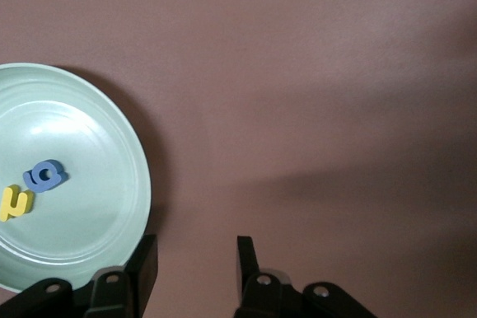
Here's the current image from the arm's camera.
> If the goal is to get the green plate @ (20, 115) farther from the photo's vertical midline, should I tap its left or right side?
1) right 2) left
1)
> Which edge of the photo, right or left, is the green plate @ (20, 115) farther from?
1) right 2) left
1)
